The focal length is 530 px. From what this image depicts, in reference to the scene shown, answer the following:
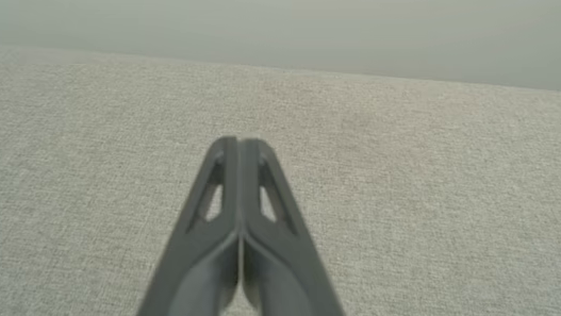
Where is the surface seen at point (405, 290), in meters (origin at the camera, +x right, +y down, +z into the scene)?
(0.061, 0.066, 0.276)

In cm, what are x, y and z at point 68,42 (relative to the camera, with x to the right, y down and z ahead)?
(-31.2, -16.9, 72.4)

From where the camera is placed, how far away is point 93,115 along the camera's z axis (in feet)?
1.224

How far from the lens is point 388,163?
0.359 metres

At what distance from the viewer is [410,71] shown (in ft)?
2.308

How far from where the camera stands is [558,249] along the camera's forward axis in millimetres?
312

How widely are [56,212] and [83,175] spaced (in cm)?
3.4

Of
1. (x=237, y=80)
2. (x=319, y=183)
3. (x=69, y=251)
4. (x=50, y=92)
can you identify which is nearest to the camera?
(x=69, y=251)

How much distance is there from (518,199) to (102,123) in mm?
280

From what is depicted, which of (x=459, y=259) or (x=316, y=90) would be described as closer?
(x=459, y=259)

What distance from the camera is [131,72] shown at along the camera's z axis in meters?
0.442

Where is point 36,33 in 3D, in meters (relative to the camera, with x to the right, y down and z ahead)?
(-0.362, -0.183, 0.723)

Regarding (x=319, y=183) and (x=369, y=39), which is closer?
(x=319, y=183)

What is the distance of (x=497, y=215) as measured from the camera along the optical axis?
1.078 ft

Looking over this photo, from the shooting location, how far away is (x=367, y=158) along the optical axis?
361 millimetres

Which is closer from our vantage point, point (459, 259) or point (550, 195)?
point (459, 259)

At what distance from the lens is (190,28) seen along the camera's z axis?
2.270 feet

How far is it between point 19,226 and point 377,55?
1.706ft

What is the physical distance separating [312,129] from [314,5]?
32.1cm

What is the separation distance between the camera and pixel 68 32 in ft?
2.348

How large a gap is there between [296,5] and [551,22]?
304 mm

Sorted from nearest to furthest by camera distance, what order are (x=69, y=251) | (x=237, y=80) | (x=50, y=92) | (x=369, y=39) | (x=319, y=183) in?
(x=69, y=251) < (x=319, y=183) < (x=50, y=92) < (x=237, y=80) < (x=369, y=39)

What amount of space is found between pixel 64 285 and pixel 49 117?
0.515 feet
